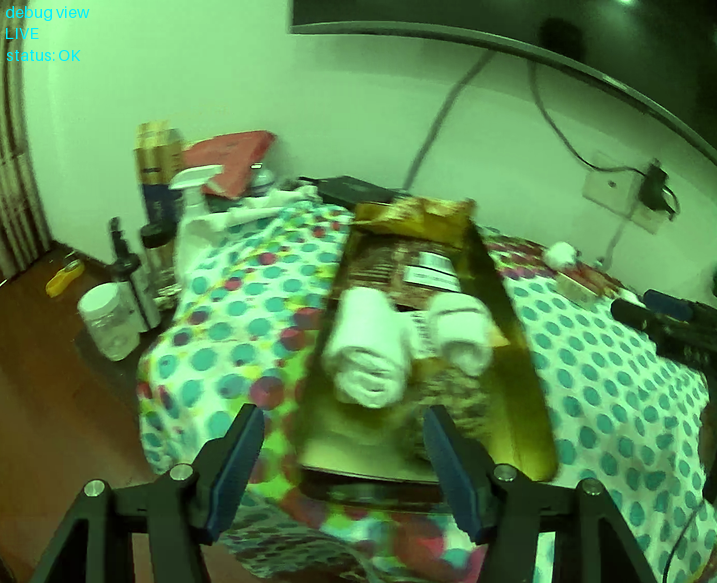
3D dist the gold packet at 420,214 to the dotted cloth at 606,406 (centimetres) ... 27.7
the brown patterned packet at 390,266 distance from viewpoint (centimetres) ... 29.4
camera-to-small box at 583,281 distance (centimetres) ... 36.2
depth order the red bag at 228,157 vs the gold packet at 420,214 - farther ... red bag
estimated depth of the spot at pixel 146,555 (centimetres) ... 44.1
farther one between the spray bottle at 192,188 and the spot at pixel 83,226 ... spot at pixel 83,226
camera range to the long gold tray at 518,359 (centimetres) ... 22.2
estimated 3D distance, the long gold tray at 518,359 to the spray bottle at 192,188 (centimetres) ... 49.5
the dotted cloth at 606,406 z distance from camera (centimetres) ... 23.2
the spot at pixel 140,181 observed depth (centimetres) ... 45.6
